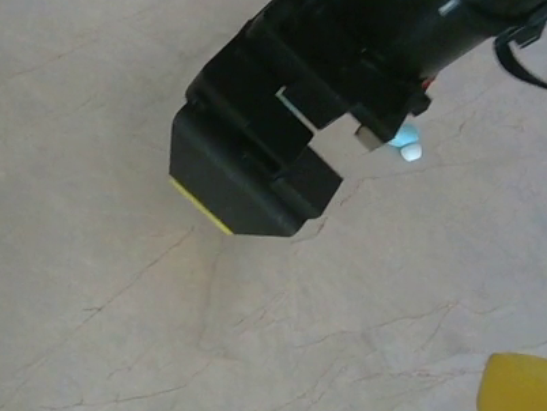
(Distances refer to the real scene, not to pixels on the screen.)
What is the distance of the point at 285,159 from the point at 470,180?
21.2 centimetres

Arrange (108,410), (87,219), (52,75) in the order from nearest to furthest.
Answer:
(108,410)
(87,219)
(52,75)

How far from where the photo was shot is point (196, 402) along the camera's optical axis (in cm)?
23.7

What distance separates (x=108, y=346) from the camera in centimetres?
23.1

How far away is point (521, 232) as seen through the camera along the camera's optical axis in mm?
353

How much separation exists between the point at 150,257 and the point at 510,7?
179 mm

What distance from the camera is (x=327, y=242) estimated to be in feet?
0.96

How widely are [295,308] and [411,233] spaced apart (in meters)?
0.09

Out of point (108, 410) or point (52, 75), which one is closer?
point (108, 410)

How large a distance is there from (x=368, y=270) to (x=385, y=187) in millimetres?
56

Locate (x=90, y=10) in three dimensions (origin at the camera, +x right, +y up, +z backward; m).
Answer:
(-0.105, 0.112, -0.293)

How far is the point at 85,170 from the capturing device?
0.841 feet

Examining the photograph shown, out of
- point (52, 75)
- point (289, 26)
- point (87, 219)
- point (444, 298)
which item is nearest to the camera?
point (289, 26)

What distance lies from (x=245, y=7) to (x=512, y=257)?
0.23m

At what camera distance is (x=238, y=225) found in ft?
0.69

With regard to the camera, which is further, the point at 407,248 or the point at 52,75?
the point at 407,248

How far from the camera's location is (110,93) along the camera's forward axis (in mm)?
278

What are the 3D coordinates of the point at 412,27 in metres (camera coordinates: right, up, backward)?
(0.043, 0.056, -0.170)

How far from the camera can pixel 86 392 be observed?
0.22 meters

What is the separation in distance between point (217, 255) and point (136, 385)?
72mm

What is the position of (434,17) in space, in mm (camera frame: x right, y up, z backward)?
(49, 57, -164)

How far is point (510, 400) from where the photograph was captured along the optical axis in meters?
0.09

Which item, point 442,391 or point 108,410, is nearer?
point 108,410
